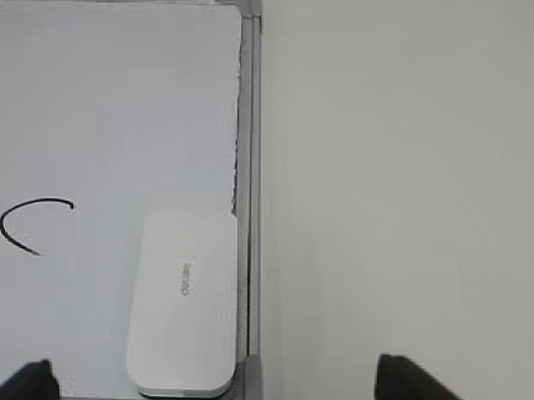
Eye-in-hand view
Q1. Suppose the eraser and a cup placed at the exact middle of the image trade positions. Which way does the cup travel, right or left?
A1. Left

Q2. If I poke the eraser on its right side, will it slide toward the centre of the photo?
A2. No

